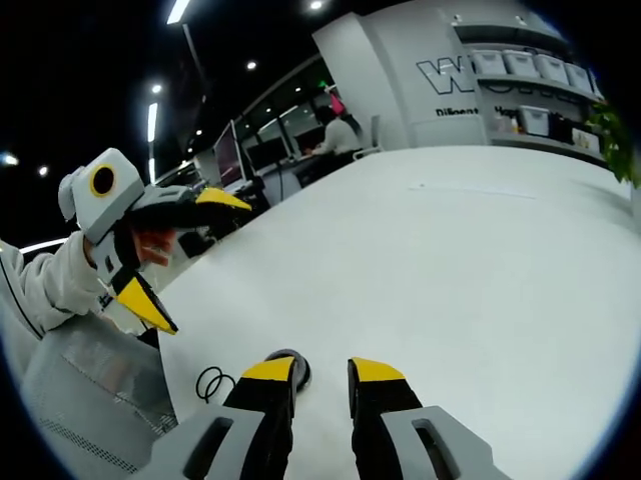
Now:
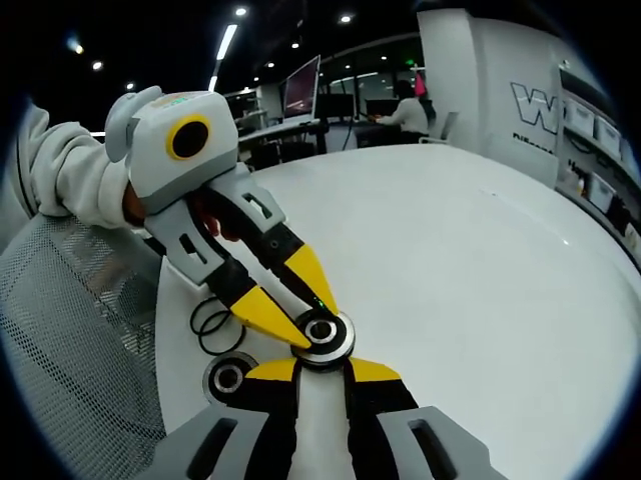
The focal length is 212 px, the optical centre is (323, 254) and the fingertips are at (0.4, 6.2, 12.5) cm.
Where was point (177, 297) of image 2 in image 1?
[177, 368]
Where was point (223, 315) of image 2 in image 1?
[219, 378]
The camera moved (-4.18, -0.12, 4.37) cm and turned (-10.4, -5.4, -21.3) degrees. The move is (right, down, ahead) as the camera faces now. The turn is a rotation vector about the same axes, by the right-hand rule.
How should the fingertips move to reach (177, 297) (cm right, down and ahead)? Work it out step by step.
Match in image 1: (177, 368)
Lens distortion: too large to triangulate
Estimated depth: about 18.2 cm
Right of the camera: about -15.3 cm
Down from the camera: about 4.5 cm
From the fingertips = (right, down, depth) - fingertips = (-15.3, 4.5, 18.2) - (0.4, 6.2, 12.5) = (-15.7, -1.7, 5.7) cm
Between the fingers? no
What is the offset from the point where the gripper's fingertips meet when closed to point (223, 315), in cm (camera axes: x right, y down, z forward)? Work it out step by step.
Match in image 1: (219, 378)
Lens distortion: too large to triangulate
Estimated depth: about 16.3 cm
Right of the camera: about -8.5 cm
Down from the camera: about 5.2 cm
From the fingertips = (right, down, depth) - fingertips = (-8.5, 5.2, 16.3) - (0.4, 6.2, 12.5) = (-8.9, -1.0, 3.8) cm
Between the fingers? no
